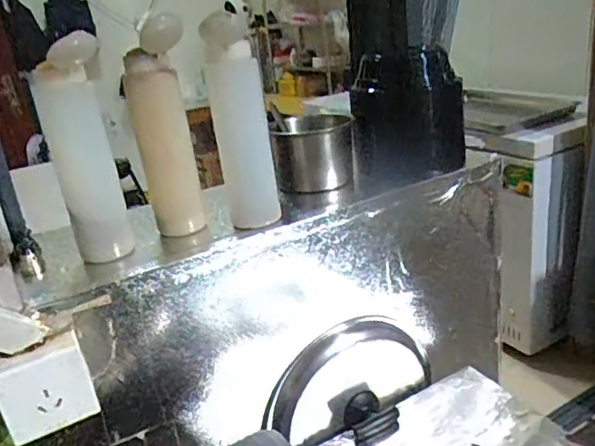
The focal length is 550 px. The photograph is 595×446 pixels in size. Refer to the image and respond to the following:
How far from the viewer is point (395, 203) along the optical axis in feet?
2.398

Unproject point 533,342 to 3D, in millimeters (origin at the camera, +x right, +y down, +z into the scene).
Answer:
(832, 420, 1936)

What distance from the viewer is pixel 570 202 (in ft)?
5.691

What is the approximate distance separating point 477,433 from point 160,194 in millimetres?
516

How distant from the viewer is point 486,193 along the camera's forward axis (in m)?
0.821

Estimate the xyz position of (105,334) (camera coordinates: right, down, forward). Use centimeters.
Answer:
(-20.5, 11.9, 58.8)

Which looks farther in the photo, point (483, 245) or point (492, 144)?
point (492, 144)

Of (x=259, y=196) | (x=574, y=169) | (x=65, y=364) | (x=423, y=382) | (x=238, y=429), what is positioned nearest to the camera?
(x=65, y=364)

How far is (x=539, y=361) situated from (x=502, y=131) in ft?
2.713

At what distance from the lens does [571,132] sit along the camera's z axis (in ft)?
5.218

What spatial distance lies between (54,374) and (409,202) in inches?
18.65

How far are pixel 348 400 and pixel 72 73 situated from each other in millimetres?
538

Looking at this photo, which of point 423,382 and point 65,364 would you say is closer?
point 65,364

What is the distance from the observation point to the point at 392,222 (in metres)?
0.747

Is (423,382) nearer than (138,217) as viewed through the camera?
No

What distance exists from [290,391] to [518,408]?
0.314m

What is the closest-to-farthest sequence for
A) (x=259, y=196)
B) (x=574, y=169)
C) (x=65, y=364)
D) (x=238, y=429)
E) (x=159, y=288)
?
(x=65, y=364) < (x=159, y=288) < (x=259, y=196) < (x=238, y=429) < (x=574, y=169)

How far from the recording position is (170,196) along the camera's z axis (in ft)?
2.205

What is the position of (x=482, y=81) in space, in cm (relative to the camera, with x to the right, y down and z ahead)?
(70.0, -53.6, 207.4)

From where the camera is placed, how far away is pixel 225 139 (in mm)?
667

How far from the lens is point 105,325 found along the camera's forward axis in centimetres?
58.5

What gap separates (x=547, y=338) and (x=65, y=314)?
5.894 ft

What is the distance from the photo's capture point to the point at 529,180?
5.476ft
